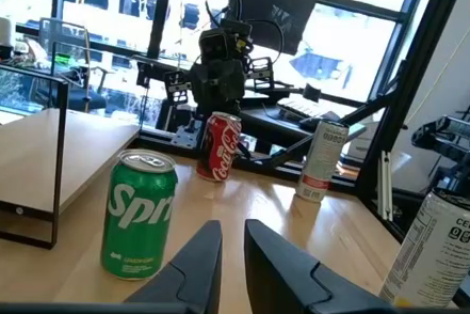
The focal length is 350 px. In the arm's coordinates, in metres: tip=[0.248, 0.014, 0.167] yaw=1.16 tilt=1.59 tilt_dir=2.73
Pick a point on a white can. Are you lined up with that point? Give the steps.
White can: pixel (456, 221)
Spot straight below the gripper: below the picture
Offset right in the picture ≈ 0.229 m
Offset up in the picture ≈ 0.172 m
Picture right, in the arm's axes = (cos(yaw), sin(yaw)) = (cos(1.16), sin(1.16)) = (0.399, 0.917)
Picture up, in the arm's axes = (-sin(yaw), cos(yaw)) = (-0.917, 0.399)
Move = offset right · picture right + offset up · picture up = 0.229 · (0.399, 0.917) + 0.172 · (-0.917, 0.399) = (-0.066, 0.279) m
New position = tip + move = (0.248, 0.014) + (-0.066, 0.279) = (0.182, 0.293) m
Length of the move = √((-0.066)² + 0.279²) = 0.287 m
Lined up (within 0.02 m)? 0.287 ≥ 0.02, so no
